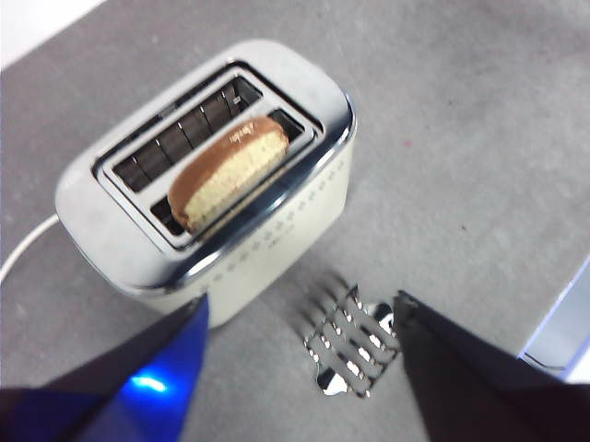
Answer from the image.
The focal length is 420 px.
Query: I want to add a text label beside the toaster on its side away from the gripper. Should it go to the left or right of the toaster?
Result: Left
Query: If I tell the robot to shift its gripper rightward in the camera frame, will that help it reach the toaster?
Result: No
